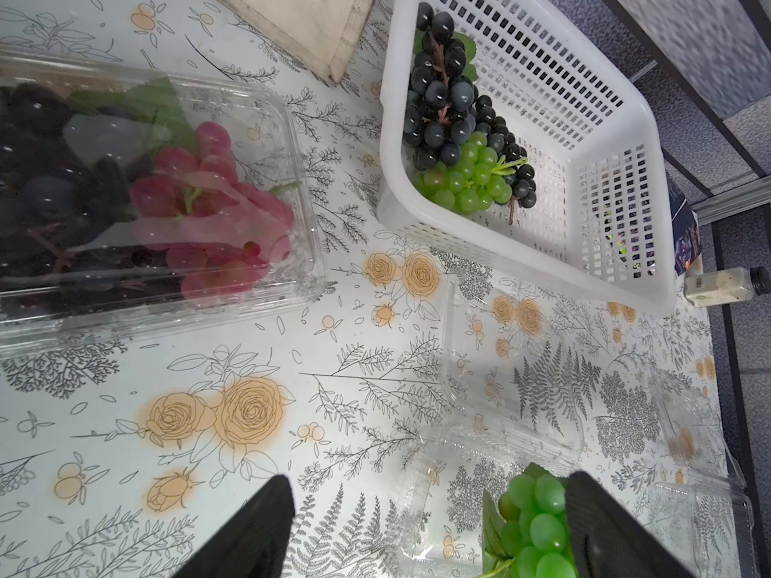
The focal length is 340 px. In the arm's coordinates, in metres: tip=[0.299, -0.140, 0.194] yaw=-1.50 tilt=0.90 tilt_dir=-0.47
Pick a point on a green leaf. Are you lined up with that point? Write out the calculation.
Green leaf: pixel (495, 522)
Where the gripper would land if lowered straight down: (290, 433)
Error right in the picture ≈ 0.124 m
Error up in the picture ≈ -0.055 m
Picture right, in the arm's axes = (cos(yaw), sin(yaw)) = (cos(-1.50), sin(-1.50)) = (0.071, -0.997)
Picture up, in the arm's axes = (-sin(yaw), cos(yaw)) = (0.997, 0.071)
Move = error right × picture right + error up × picture up = 0.124 × (0.071, -0.997) + (-0.055) × (0.997, 0.071) = (-0.046, -0.128) m
Target = tip + move = (0.299, -0.140) + (-0.046, -0.128) = (0.253, -0.268) m
Length of the move = √((-0.046)² + (-0.128)²) = 0.136 m
Lined up (within 0.02 m)? 0.136 ≥ 0.02, so no
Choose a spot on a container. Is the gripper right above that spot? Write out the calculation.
Container: pixel (512, 374)
Where the gripper would land if lowered straight down: (290, 433)
Error right in the picture ≈ 0.218 m
Error up in the picture ≈ 0.044 m
Picture right, in the arm's axes = (cos(yaw), sin(yaw)) = (cos(-1.50), sin(-1.50)) = (0.071, -0.997)
Picture up, in the arm's axes = (-sin(yaw), cos(yaw)) = (0.997, 0.071)
Move = error right × picture right + error up × picture up = 0.218 × (0.071, -0.997) + 0.044 × (0.997, 0.071) = (0.059, -0.214) m
Target = tip + move = (0.299, -0.140) + (0.059, -0.214) = (0.358, -0.354) m
Length of the move = √(0.059² + (-0.214)²) = 0.222 m
Lined up (within 0.02 m)? 0.222 ≥ 0.02, so no
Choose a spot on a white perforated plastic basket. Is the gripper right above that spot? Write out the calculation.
White perforated plastic basket: pixel (589, 245)
Where the gripper would land if lowered straight down: (290, 433)
Error right in the picture ≈ 0.336 m
Error up in the picture ≈ 0.194 m
Picture right, in the arm's axes = (cos(yaw), sin(yaw)) = (cos(-1.50), sin(-1.50)) = (0.071, -0.997)
Picture up, in the arm's axes = (-sin(yaw), cos(yaw)) = (0.997, 0.071)
Move = error right × picture right + error up × picture up = 0.336 × (0.071, -0.997) + 0.194 × (0.997, 0.071) = (0.217, -0.321) m
Target = tip + move = (0.299, -0.140) + (0.217, -0.321) = (0.516, -0.461) m
Length of the move = √(0.217² + (-0.321)²) = 0.387 m
Lined up (within 0.02 m)? 0.387 ≥ 0.02, so no
